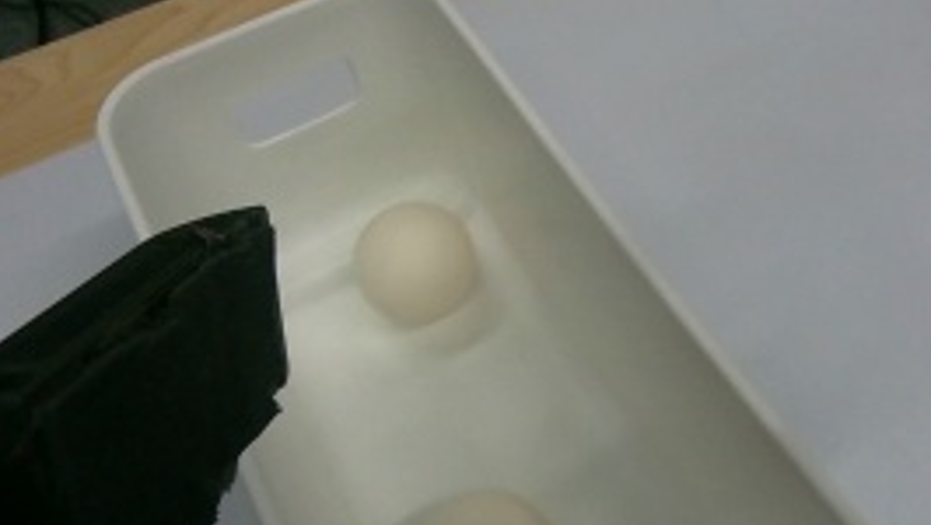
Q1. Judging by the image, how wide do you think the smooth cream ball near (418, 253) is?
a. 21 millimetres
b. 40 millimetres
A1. b

